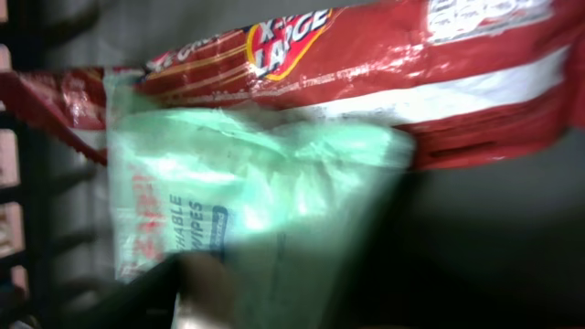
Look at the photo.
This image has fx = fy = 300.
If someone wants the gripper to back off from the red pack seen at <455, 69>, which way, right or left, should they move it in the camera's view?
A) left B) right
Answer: A) left
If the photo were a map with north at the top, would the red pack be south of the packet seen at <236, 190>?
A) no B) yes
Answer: A) no
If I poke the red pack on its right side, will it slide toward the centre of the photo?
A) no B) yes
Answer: B) yes
